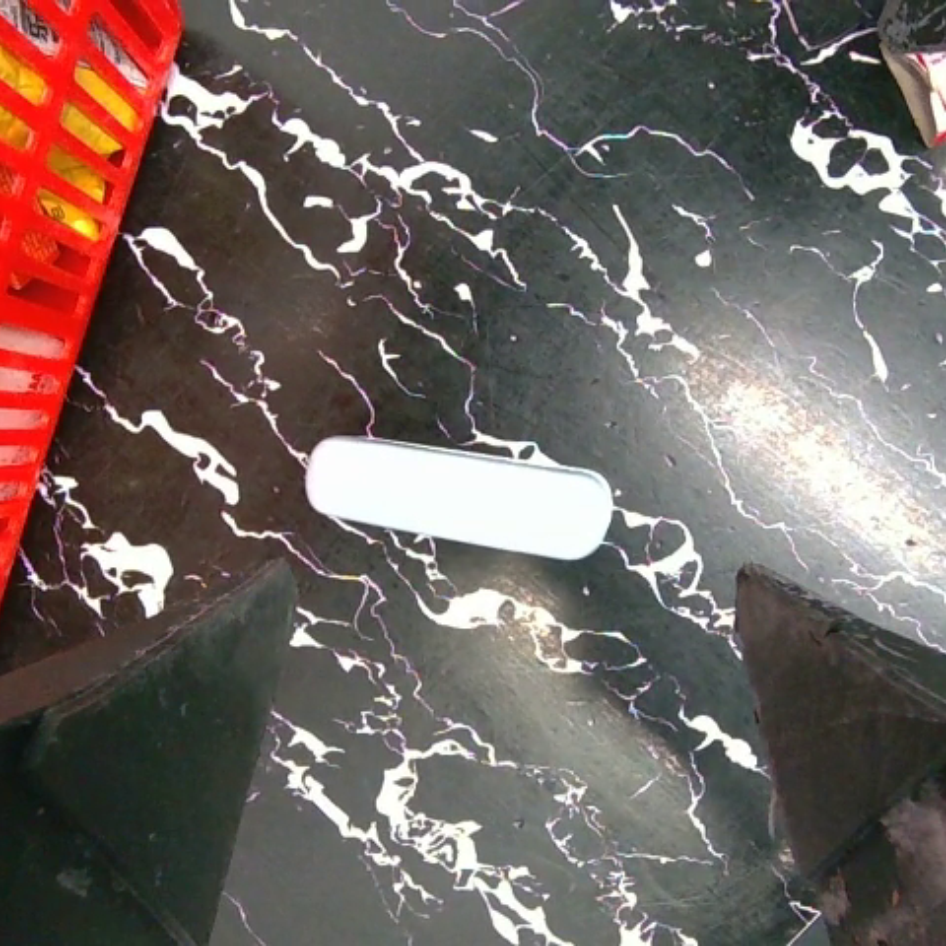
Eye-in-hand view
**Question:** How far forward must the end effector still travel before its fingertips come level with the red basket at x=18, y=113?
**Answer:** 5.8 inches.

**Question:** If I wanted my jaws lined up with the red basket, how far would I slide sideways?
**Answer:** 5.9 inches to the left.

